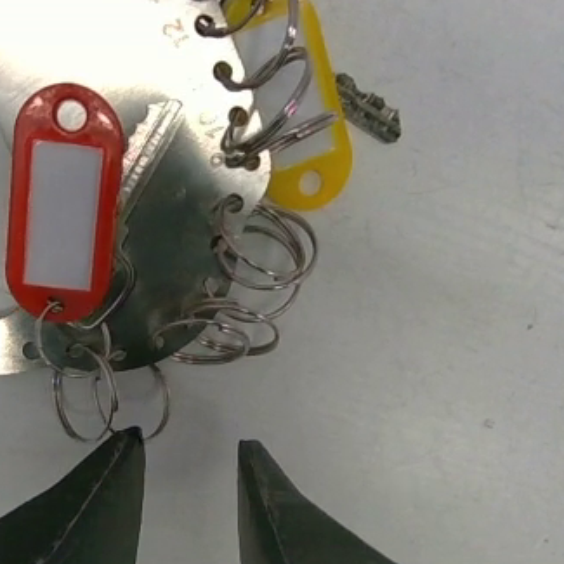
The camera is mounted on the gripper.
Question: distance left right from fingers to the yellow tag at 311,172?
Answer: right by 28mm

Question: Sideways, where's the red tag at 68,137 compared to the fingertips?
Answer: left by 25mm

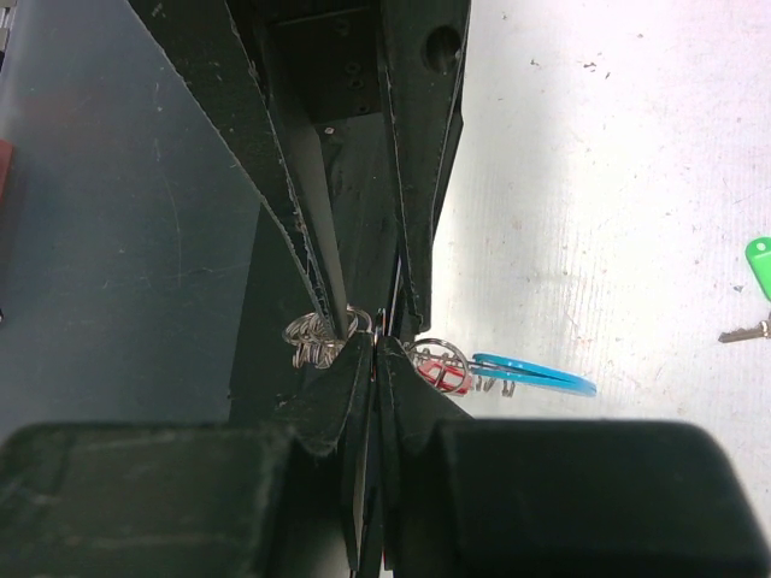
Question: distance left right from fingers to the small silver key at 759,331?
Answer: right by 259mm

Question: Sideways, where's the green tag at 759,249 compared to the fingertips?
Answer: right by 263mm

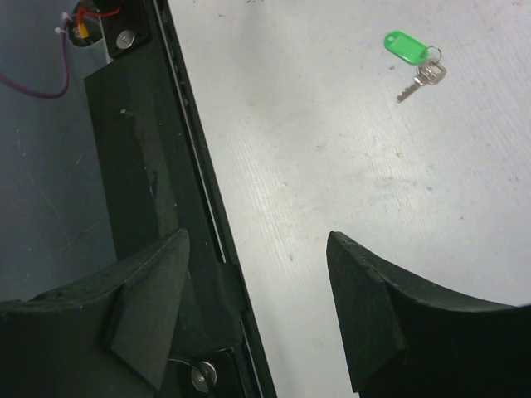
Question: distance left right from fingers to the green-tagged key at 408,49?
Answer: right by 152mm

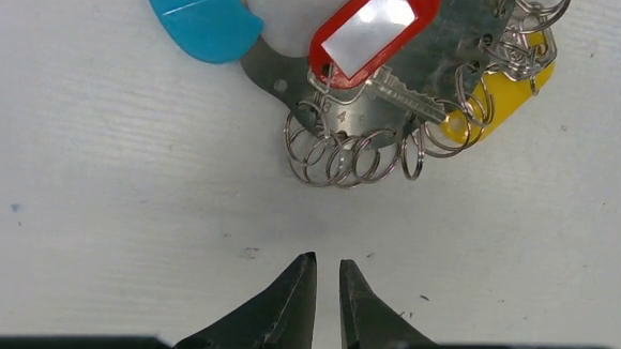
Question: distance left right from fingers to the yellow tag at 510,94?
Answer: right by 68mm

